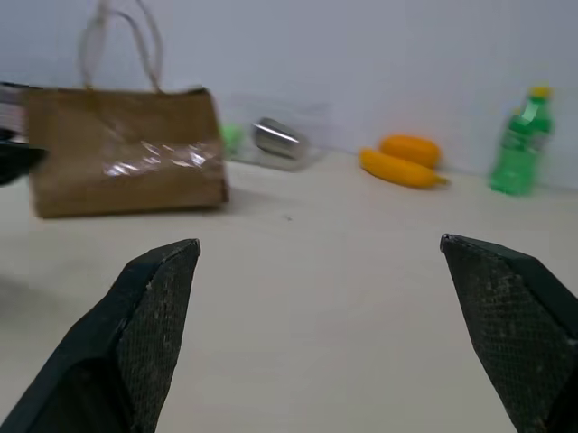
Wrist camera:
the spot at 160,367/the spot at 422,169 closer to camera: the spot at 160,367
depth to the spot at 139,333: 6.5 cm
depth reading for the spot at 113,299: 6.6 cm
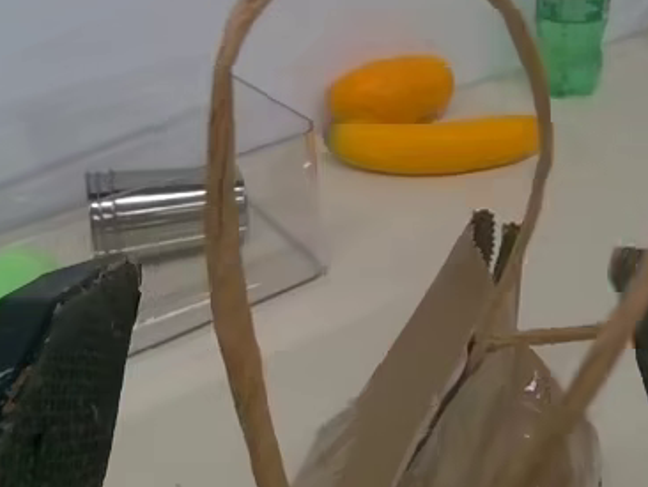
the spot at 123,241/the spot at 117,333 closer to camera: the spot at 117,333
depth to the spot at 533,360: 21.8 cm
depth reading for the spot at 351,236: 46.0 cm
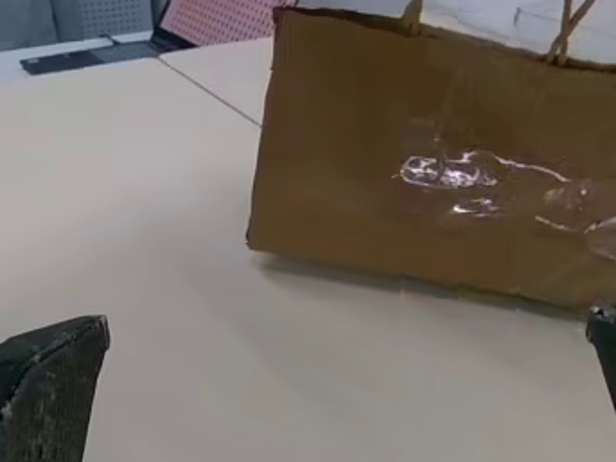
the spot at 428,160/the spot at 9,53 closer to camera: the spot at 428,160
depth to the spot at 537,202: 39.1 cm
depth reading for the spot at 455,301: 41.1 cm
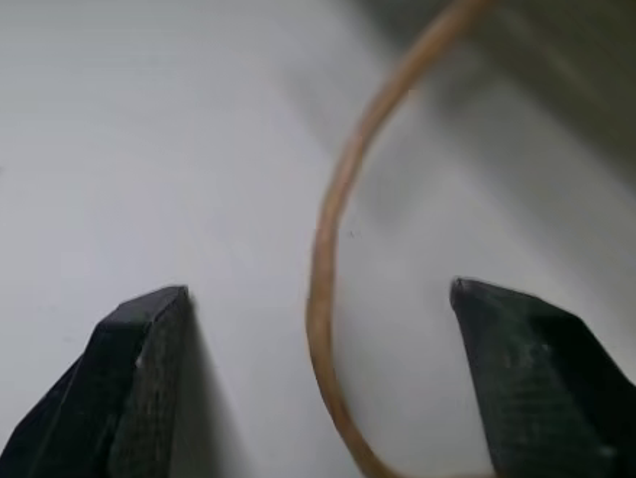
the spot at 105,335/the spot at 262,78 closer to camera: the spot at 105,335
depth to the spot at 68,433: 6.1 cm
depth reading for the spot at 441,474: 9.1 cm
